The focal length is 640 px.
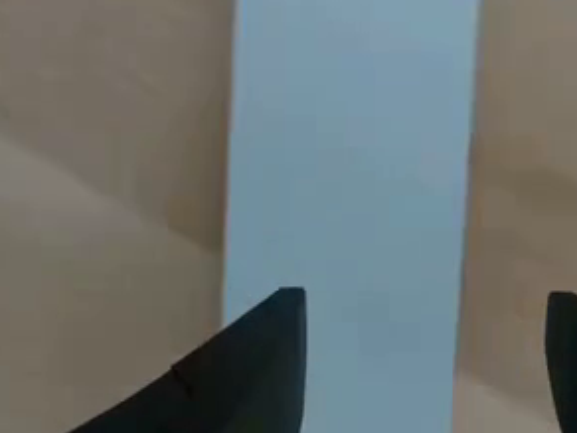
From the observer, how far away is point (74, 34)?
0.478ft

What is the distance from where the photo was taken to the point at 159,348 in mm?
153

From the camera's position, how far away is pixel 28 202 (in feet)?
0.49

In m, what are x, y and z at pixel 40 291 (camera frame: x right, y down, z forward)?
(-0.055, 0.017, 0.151)

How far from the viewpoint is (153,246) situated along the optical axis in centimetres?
15.0

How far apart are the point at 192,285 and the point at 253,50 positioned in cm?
5.5

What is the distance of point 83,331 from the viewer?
0.499 ft

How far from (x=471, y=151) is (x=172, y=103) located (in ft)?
0.23

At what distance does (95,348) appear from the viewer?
153mm

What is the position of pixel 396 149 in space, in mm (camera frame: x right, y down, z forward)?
(24, -15, 138)

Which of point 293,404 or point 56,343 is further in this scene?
point 56,343

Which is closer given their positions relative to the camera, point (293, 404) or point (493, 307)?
point (293, 404)

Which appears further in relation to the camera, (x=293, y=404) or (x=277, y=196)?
(x=277, y=196)

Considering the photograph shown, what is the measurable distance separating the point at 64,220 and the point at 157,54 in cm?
4.2

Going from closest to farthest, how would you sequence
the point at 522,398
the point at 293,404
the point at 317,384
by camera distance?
1. the point at 293,404
2. the point at 317,384
3. the point at 522,398

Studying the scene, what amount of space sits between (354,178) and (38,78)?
2.86 inches

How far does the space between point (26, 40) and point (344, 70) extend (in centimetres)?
6.9

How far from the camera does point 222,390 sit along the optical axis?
70mm

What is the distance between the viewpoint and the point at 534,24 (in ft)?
0.47

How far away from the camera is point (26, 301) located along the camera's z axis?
0.497ft

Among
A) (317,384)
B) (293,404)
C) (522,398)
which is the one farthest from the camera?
(522,398)

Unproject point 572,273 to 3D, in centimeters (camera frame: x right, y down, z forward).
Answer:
(6.9, 1.4, 15.0)
